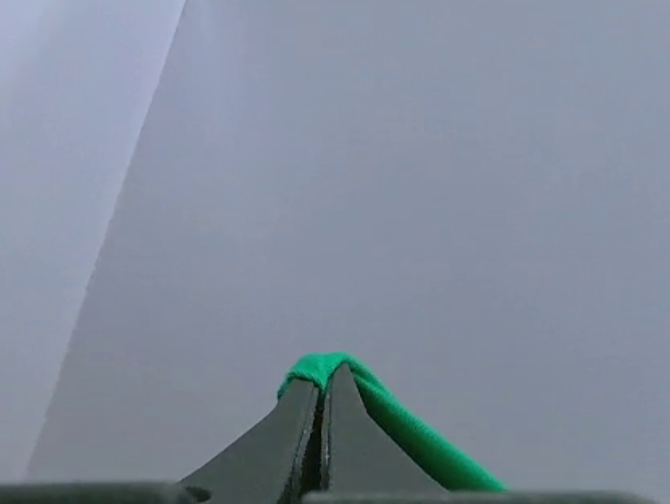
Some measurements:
When point (467, 364) and point (10, 302) are compared by camera distance, the farther is point (467, 364).
Point (173, 478) has a depth from the camera of 82 cm.
Point (173, 478) lies at a distance from point (97, 71) of about 51 cm.
Measured from the camera, point (97, 71) is 69 cm away.
The real-world distance between point (28, 84) and point (207, 54) is approximately 25 cm.
For point (199, 462) versus point (28, 84), closer to the camera is point (28, 84).
Measured point to point, point (199, 462) and point (467, 364) are 37 cm apart.
